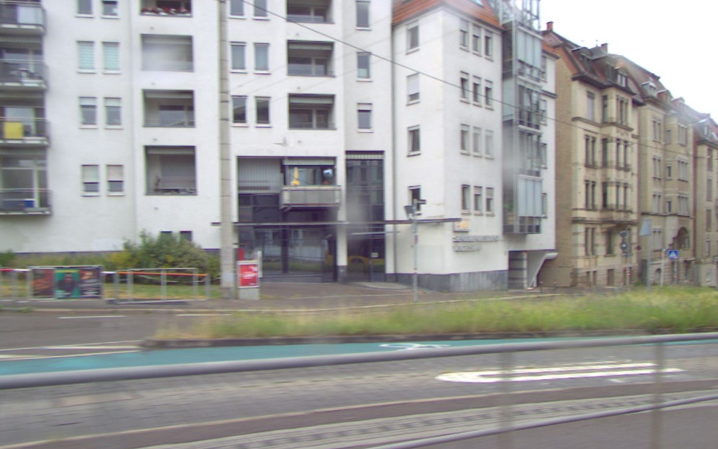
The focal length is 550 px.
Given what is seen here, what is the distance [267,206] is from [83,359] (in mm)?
23130

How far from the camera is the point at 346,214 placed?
104 ft

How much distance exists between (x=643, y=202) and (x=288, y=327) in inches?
2016

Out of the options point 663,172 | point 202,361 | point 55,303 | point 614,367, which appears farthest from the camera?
point 663,172

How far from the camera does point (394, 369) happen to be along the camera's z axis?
7.47 meters

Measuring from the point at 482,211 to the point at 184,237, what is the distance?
17024 millimetres

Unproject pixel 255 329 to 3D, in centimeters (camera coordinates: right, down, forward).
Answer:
(-185, 180, 953)

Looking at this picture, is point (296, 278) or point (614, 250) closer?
point (296, 278)

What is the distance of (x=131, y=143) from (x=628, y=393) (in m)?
27.5

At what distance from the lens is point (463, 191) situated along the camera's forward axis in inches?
1263

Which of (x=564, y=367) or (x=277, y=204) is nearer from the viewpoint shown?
(x=564, y=367)

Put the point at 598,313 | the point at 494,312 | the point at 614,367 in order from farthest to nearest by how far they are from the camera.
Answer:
the point at 598,313, the point at 494,312, the point at 614,367

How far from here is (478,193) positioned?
32.8 meters

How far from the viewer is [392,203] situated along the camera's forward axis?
1277 inches

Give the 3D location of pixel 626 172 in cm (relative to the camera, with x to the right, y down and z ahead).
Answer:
(2163, -395, 4717)

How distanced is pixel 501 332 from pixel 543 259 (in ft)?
112

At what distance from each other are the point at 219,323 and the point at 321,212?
2170 centimetres

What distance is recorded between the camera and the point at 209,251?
28638 mm

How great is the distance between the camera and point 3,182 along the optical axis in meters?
28.6

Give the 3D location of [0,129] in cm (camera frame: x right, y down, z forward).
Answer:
(-1794, -458, 2645)

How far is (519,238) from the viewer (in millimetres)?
36061

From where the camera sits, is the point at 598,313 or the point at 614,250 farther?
the point at 614,250

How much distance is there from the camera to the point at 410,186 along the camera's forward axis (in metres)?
31.8
